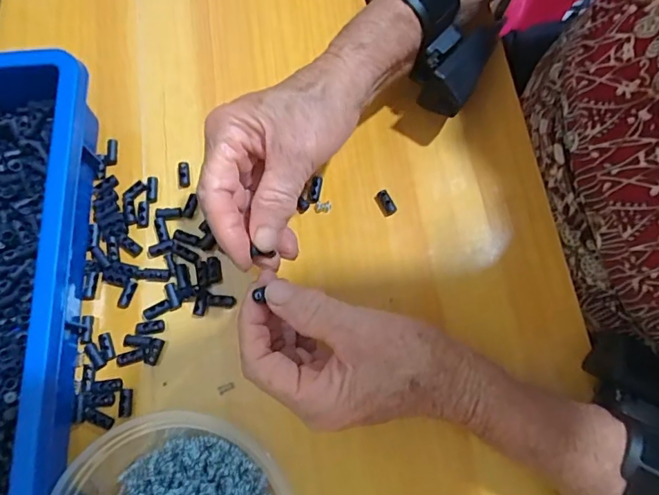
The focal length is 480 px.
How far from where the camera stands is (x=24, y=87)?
0.343 meters

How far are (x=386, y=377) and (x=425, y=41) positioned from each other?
0.224 m

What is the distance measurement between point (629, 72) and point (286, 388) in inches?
10.32

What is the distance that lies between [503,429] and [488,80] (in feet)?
0.843

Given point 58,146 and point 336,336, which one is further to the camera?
point 58,146

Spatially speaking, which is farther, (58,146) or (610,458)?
(58,146)

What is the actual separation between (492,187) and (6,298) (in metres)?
0.351

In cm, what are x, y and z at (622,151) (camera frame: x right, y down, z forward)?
(17.7, -5.8, 29.0)

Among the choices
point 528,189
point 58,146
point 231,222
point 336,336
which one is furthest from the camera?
point 528,189

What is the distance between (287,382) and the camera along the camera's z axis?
244 mm

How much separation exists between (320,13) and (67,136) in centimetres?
22.8

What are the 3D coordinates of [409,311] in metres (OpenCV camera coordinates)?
(0.057, 0.045, 0.340)

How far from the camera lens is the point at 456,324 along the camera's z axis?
33.4cm

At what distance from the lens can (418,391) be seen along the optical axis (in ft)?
0.787

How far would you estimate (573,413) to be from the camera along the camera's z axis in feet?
0.873

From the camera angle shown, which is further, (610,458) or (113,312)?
(113,312)

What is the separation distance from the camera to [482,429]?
0.830 ft

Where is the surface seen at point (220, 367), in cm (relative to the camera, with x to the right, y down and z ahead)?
(-7.5, 8.3, 33.1)

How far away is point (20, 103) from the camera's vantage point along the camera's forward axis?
0.357 meters

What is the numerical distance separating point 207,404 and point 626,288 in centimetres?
28.4

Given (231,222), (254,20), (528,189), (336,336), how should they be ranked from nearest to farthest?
(336,336), (231,222), (528,189), (254,20)

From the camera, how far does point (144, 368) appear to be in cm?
33.0

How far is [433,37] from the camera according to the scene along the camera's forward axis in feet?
1.072
